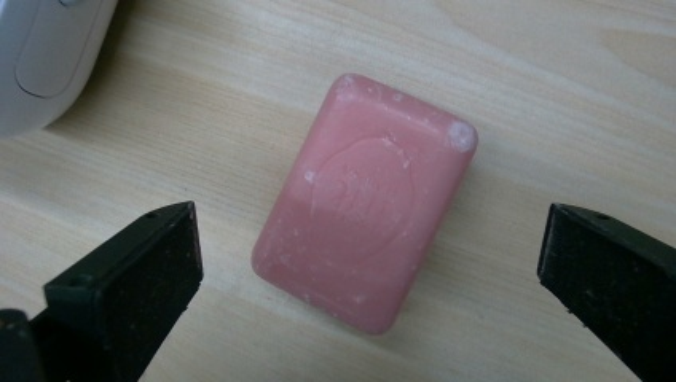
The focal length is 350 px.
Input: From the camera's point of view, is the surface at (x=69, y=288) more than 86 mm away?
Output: No
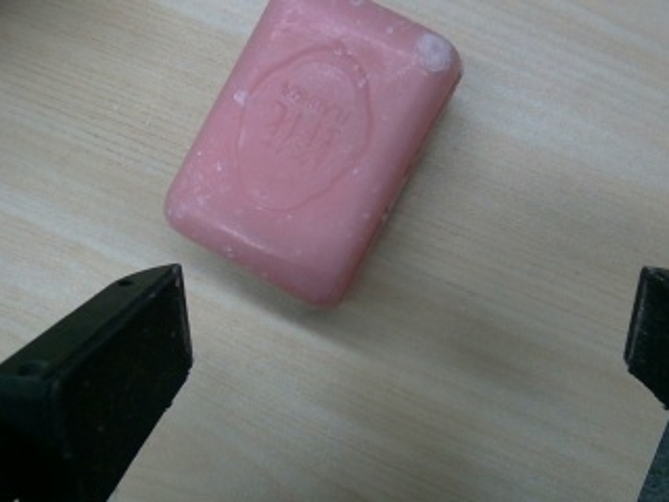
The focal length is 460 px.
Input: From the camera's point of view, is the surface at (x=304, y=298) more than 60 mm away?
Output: Yes
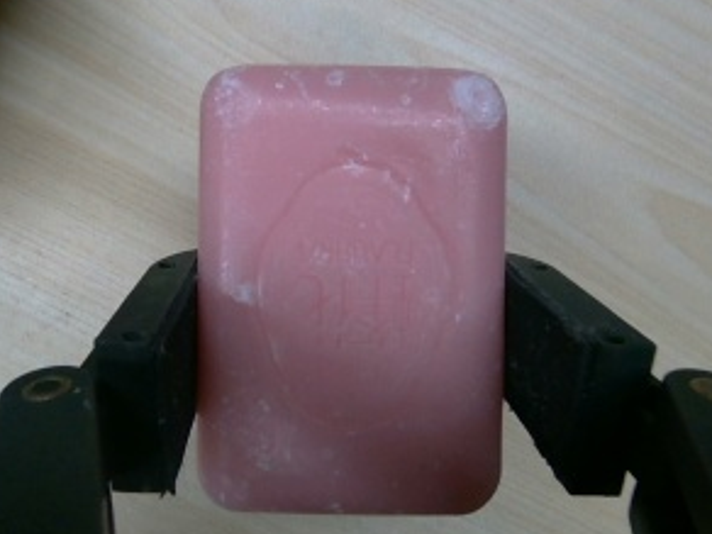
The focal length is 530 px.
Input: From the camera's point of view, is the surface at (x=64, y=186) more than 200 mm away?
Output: No
